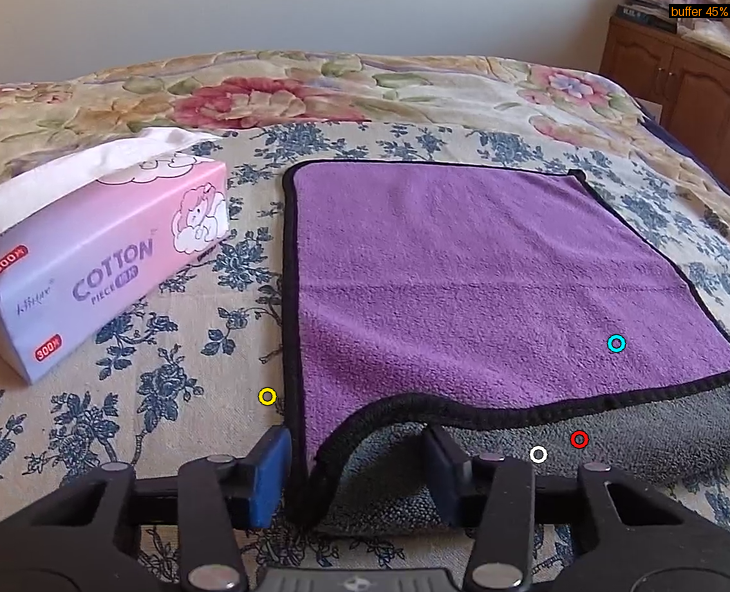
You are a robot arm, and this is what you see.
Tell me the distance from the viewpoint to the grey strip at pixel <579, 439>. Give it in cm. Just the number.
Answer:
16.9
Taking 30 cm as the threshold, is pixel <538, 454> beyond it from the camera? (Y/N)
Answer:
N.
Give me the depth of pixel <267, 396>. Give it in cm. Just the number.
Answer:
19.3
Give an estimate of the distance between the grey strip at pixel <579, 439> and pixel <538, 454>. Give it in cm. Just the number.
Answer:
2.4
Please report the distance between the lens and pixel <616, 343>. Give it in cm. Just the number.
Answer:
23.5
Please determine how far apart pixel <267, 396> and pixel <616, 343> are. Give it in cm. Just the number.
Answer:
18.3
